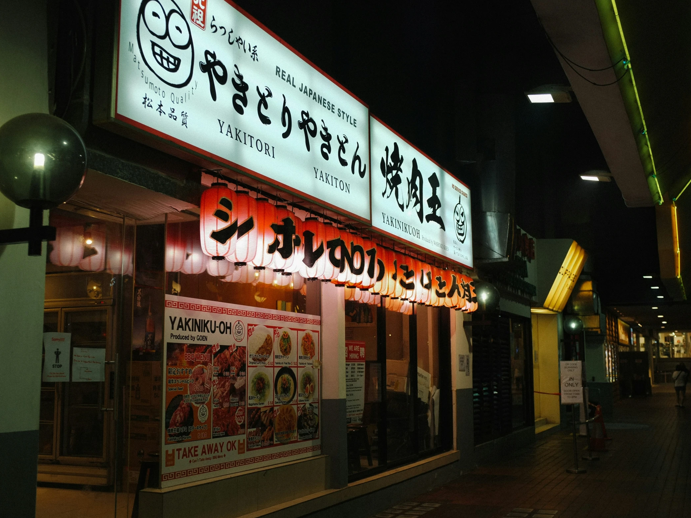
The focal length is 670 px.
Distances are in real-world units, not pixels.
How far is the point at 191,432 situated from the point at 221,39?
11.2 ft

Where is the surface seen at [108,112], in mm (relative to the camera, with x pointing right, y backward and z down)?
(-1533, -4345, -951)

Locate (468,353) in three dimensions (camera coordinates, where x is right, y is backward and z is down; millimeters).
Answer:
(2192, -12020, 1691)

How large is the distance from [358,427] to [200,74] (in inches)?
207

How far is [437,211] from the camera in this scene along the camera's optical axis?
10198 mm

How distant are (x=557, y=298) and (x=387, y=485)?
38.0 feet

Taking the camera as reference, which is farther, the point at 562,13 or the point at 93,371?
the point at 562,13

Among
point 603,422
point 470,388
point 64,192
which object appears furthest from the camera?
point 603,422

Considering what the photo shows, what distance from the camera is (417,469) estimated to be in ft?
31.9

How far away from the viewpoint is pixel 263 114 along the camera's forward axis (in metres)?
6.03

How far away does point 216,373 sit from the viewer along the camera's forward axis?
644 cm

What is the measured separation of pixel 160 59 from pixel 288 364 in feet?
12.5

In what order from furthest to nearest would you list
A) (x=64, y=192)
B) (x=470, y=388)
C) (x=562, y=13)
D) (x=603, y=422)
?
(x=603, y=422), (x=470, y=388), (x=562, y=13), (x=64, y=192)

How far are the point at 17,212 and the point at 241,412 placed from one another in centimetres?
325

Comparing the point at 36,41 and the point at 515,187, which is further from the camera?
the point at 515,187

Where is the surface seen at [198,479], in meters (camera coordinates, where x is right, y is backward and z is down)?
(-1.32, -6.04, 1.98)

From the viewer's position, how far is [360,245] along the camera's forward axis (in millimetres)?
7727

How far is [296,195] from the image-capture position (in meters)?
6.46

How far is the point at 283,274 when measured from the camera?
687 cm

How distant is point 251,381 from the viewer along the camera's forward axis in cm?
691

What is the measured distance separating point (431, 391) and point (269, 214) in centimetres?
612

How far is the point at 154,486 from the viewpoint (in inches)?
222

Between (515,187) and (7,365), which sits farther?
(515,187)
